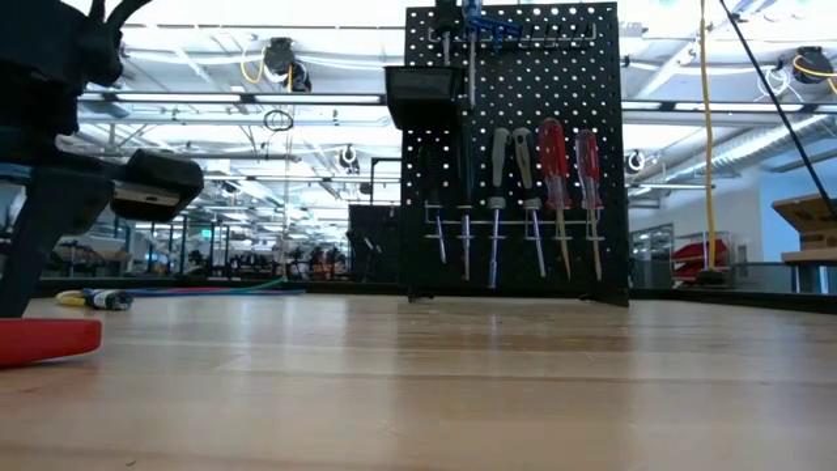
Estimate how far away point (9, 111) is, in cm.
18.9
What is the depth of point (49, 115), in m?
0.198
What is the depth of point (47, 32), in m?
0.163
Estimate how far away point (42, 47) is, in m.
0.162
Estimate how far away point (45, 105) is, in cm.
19.6
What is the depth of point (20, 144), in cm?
19.6
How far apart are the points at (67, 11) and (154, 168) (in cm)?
7.8
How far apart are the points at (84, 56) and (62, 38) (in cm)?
0.9
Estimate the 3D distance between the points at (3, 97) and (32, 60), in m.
0.050
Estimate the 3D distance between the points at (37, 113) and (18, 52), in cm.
5.1
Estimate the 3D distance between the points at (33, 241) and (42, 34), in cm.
8.9
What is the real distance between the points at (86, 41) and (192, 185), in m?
0.083
